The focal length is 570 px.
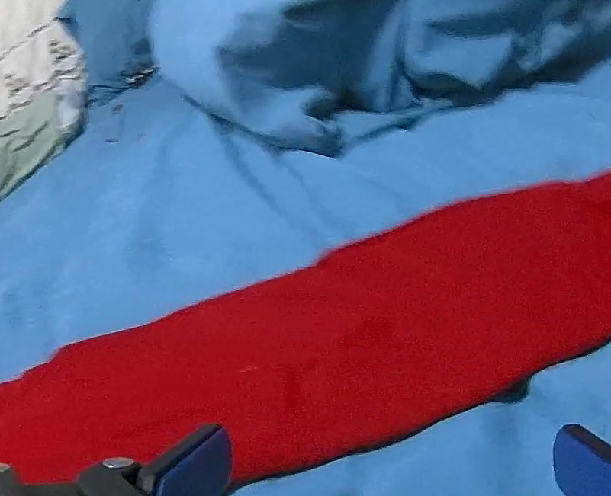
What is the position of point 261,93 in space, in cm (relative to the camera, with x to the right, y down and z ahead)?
(-3.3, -11.1, 39.5)

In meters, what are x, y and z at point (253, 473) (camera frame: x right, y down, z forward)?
(-0.020, 0.080, 0.190)

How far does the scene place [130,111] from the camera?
0.99 m

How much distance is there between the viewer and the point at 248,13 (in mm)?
374

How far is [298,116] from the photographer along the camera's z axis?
38.0 centimetres

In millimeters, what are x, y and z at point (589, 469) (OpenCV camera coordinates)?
(57, 45, 97)

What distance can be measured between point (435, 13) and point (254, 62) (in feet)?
0.43

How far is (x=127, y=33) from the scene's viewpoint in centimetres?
117.7

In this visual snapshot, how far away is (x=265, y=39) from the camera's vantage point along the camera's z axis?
379mm

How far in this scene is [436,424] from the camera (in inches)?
6.95

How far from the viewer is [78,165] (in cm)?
79.6

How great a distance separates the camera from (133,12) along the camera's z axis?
117.7 centimetres

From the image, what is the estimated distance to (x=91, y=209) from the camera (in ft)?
1.70
